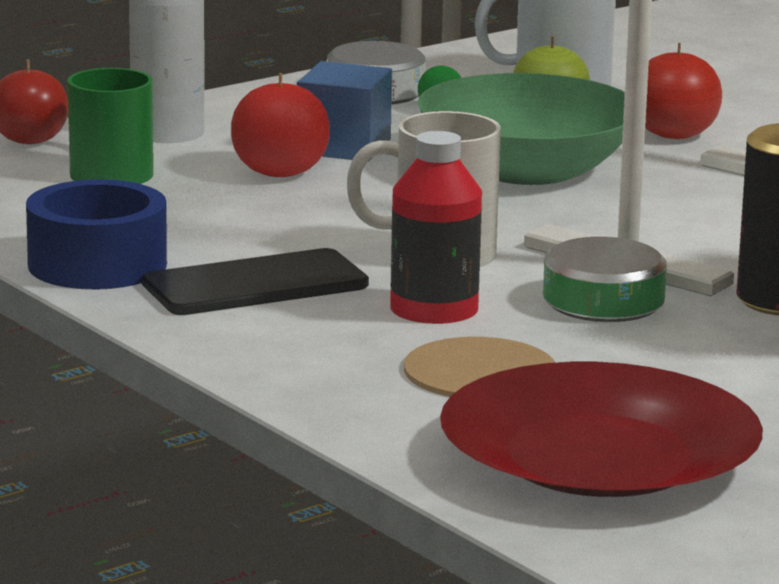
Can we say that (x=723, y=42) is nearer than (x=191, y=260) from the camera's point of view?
No

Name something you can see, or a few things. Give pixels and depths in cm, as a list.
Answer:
- plate (601, 426): 175.4 cm

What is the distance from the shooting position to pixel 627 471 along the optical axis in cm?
169.2

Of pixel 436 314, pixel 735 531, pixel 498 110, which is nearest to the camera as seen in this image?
pixel 735 531

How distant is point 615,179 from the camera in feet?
7.287

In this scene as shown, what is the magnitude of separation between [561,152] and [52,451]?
1317mm

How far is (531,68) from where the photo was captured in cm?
233.6

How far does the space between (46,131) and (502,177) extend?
37.1cm

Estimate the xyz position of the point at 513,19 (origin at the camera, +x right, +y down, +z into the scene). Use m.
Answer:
(0.227, -0.500, 5.166)

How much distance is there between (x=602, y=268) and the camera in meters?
1.930

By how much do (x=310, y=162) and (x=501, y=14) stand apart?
304.7cm

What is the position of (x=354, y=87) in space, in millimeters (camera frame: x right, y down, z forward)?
(-27, -162, 2233)

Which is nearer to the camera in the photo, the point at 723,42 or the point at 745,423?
the point at 745,423

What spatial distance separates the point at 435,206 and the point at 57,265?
0.278m

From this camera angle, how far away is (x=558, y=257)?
1950mm

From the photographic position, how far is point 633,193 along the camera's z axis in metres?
2.008

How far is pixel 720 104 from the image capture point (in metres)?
2.309

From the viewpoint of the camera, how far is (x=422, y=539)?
164.9cm
